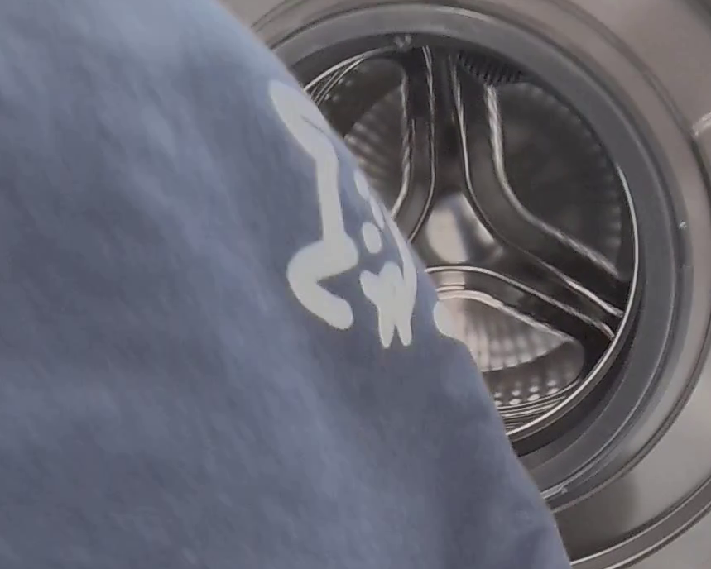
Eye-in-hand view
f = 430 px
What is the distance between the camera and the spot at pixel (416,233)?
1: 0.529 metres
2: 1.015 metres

1

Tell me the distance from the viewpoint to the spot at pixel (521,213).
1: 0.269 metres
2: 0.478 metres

2

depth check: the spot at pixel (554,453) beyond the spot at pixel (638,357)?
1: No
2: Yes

2

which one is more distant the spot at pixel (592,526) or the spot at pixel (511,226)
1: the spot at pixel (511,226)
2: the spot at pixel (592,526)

1

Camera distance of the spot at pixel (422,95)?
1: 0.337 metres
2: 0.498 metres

2

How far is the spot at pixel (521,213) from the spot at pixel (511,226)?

0.018 metres

